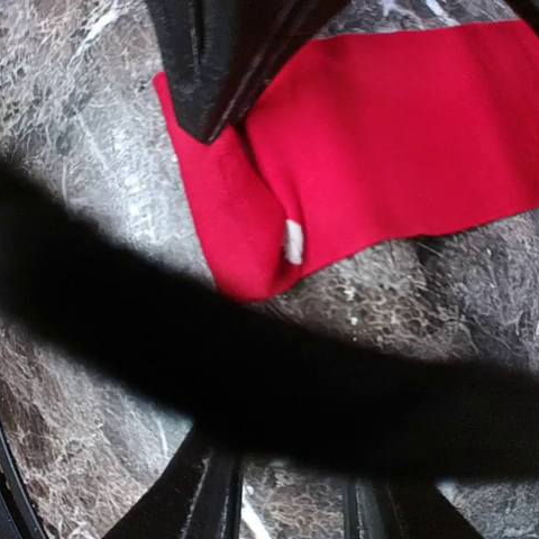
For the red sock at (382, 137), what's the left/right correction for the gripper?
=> The left/right displacement of the red sock at (382, 137) relative to the tool tip is 2.8 centimeters right.
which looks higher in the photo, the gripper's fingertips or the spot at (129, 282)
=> In the photo, the spot at (129, 282) appears higher than the gripper's fingertips.
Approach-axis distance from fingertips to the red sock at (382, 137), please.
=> The approach depth from the fingertips to the red sock at (382, 137) is about 7.1 centimeters.
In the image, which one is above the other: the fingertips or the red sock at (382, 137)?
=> In the image, the red sock at (382, 137) is above the fingertips.
